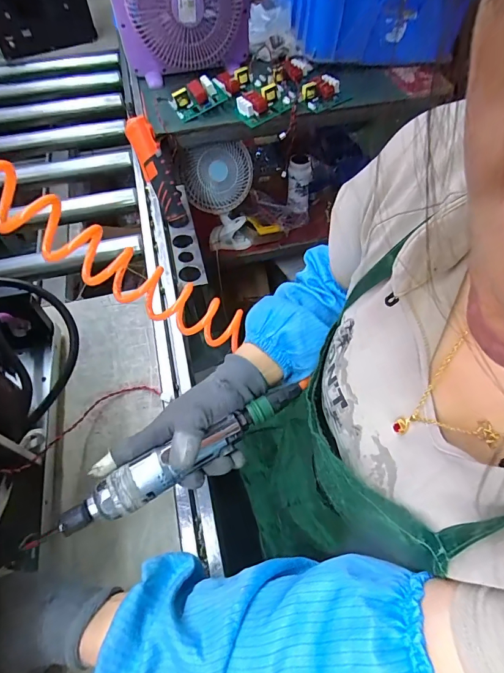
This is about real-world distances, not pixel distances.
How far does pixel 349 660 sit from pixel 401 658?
1.14 inches

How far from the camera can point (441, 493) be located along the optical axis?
0.21 m

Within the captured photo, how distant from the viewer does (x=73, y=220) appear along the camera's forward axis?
30.30 inches

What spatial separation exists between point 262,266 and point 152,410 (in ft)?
2.79

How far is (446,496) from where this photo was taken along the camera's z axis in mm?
210

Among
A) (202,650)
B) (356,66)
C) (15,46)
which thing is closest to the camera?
(202,650)

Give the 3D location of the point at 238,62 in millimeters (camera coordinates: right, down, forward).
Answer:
(-35, -715, 980)

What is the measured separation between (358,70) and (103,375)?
0.94 meters

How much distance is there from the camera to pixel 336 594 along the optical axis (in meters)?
0.24

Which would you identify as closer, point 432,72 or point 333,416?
point 333,416

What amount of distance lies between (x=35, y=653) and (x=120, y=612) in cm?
8.1

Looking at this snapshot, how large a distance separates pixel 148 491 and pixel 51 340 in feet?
1.05

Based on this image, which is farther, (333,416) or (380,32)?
(380,32)

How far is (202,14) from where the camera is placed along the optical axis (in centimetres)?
85.4

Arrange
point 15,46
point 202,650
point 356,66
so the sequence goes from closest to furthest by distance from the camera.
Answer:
point 202,650
point 356,66
point 15,46

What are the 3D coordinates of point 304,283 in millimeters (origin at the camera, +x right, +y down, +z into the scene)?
(59, -59, 418)

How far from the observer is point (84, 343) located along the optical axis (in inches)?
21.93

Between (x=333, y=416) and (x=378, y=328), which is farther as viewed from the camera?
(x=333, y=416)

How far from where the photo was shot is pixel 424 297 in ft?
0.73

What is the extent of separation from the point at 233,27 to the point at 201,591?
3.708ft

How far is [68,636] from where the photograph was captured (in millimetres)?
277

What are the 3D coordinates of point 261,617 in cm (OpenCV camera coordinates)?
(0.7, 19.4, 25.3)

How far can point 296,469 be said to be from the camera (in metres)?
0.49
